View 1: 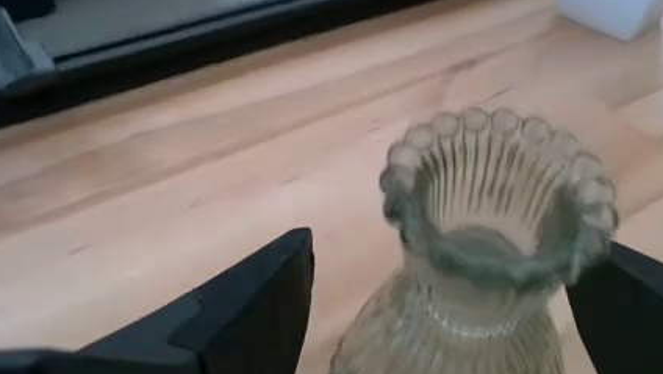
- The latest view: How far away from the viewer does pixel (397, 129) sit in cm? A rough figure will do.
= 23
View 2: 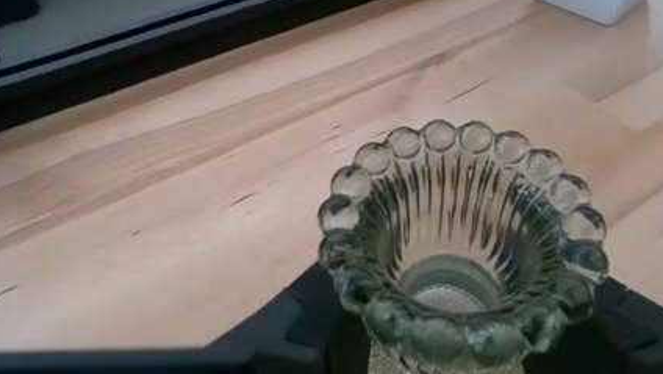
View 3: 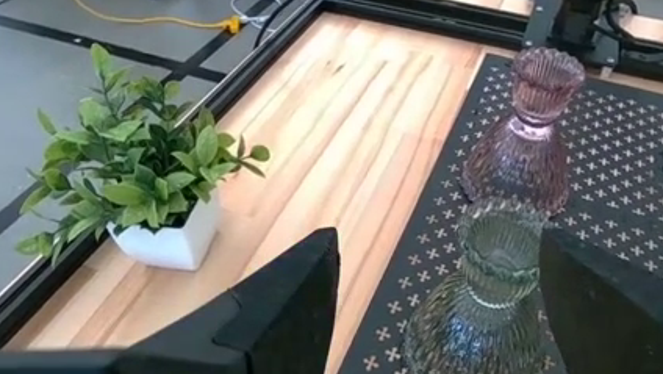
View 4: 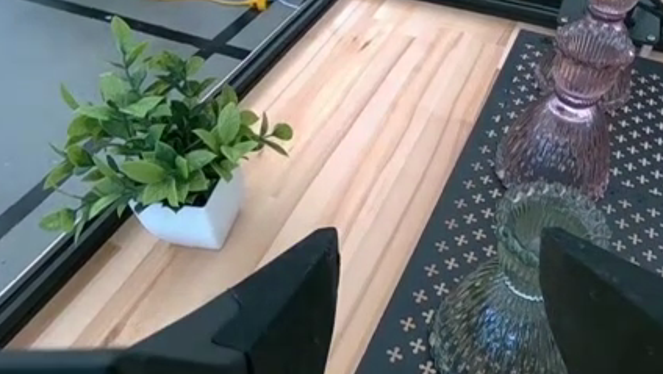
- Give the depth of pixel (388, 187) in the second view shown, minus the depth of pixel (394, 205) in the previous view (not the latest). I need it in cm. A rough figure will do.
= -41
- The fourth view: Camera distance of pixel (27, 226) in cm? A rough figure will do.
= 171
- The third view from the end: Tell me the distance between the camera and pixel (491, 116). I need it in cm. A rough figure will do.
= 20
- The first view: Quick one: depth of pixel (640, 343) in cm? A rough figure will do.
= 7
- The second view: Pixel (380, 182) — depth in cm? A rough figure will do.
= 8
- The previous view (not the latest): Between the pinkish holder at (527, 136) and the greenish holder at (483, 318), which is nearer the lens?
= greenish holder
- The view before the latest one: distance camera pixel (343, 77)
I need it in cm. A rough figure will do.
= 66
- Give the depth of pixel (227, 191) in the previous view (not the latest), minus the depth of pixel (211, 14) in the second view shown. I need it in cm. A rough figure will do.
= 27
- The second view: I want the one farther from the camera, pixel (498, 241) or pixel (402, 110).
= pixel (402, 110)
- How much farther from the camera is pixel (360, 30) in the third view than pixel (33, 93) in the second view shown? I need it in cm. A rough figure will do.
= 50
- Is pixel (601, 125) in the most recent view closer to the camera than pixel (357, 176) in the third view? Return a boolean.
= True
